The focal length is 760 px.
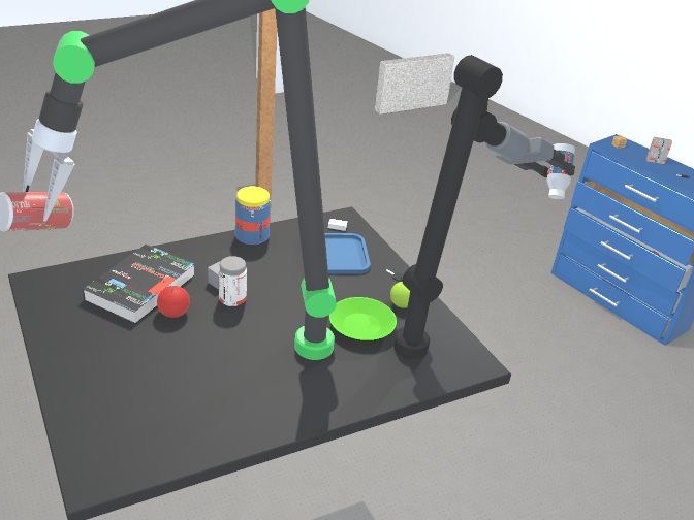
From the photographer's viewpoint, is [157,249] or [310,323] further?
[157,249]

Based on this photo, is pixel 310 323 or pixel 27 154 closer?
pixel 27 154

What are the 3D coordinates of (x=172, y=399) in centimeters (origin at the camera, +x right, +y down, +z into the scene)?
(-33.1, 26.6, 143.3)

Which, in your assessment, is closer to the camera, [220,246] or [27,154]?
[27,154]

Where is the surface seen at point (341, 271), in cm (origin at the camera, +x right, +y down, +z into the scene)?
(-1.4, 2.8, 181.2)

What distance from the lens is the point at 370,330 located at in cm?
164.7

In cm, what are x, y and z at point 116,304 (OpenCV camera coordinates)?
(-49.3, 9.6, 160.3)

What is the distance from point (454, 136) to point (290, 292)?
0.59m

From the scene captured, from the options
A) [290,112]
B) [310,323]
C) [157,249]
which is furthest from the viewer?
[157,249]

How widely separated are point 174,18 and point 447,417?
6.043 feet

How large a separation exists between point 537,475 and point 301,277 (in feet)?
3.84

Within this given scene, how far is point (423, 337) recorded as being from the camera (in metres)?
1.60

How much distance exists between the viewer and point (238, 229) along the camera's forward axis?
6.127 ft

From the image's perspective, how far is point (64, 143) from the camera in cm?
122.1

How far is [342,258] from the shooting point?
1.86 metres

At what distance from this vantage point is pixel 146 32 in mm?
1151

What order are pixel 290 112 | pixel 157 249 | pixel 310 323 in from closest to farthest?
pixel 290 112 < pixel 310 323 < pixel 157 249

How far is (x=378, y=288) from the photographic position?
5.846 ft

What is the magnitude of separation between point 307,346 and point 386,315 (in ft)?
0.73

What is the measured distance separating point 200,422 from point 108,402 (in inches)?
7.14

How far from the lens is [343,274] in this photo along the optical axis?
1.81 meters

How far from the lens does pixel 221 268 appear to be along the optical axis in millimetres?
1628

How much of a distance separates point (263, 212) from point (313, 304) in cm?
43.1
